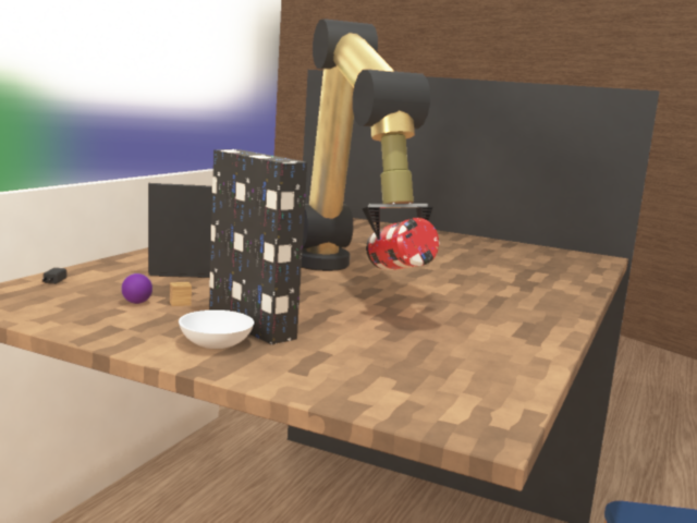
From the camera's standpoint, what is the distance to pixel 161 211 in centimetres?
152.7

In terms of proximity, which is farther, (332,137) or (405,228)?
(332,137)

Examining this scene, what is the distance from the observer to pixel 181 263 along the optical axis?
5.154ft

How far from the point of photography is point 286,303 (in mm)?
1211

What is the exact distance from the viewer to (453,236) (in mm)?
2266

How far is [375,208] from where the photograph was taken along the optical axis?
135.3 centimetres

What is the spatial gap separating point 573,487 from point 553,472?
0.241 feet

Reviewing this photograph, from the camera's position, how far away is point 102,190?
2131mm

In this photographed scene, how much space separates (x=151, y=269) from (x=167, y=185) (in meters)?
0.188

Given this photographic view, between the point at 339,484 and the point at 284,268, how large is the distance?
58.31 inches

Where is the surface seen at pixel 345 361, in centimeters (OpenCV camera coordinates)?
(-0.4, 15.8, 116.2)

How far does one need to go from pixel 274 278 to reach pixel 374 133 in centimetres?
36.2

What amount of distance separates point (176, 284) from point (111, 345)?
247mm

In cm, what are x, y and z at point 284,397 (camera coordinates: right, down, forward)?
(-8.8, 18.7, 101.1)

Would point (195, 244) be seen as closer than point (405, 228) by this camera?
No

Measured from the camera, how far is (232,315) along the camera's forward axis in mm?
1243

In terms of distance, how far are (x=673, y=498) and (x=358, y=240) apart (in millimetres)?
1468

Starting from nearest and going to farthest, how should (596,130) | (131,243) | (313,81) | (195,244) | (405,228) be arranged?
(405,228) < (195,244) < (596,130) < (131,243) < (313,81)

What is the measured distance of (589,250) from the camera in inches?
85.30

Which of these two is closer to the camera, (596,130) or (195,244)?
(195,244)

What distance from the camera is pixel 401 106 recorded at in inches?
52.81

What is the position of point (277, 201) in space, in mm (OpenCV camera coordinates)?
(-113, -95, 1157)

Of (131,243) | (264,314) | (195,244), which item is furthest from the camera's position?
(131,243)
